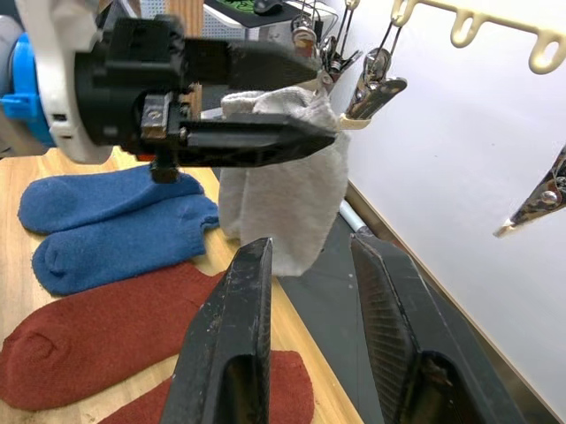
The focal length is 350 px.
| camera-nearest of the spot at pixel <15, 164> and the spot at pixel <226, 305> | The spot at pixel <226, 305>. |
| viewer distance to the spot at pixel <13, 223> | 33.2 cm. |
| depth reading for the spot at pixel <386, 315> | 7.0 cm. |
